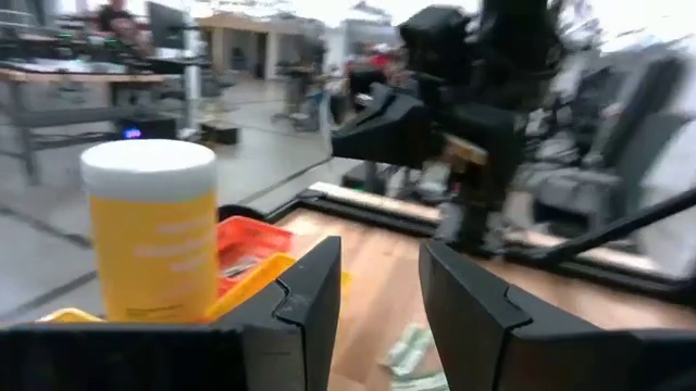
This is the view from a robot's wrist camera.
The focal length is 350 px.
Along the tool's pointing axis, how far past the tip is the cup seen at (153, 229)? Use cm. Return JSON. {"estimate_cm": 17.1}
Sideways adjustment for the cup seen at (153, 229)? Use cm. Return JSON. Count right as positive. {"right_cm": -17.6}
